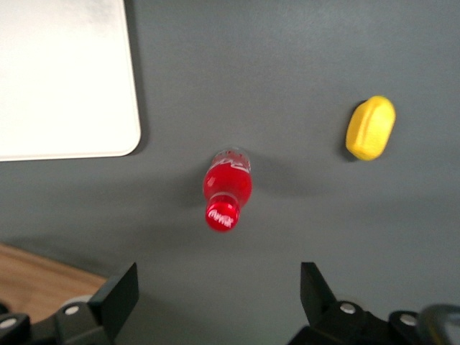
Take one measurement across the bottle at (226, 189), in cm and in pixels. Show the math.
Actual size ≈ 4.8 cm
Edges: (204, 191), (252, 187)
Size in pixels = √((252 - 204)² + (191 - 187)²) = 48 px
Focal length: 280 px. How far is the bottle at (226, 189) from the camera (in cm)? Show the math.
Distance = focal length × actual size / size in pixels = 280 × 4.8 / 48 = 28.0 cm
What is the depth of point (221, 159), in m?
0.33
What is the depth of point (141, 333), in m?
0.47
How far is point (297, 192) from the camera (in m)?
0.40
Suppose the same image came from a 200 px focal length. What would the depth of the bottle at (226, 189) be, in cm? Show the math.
Distance = focal length × actual size / size in pixels = 200 × 4.8 / 48 = 20.0 cm
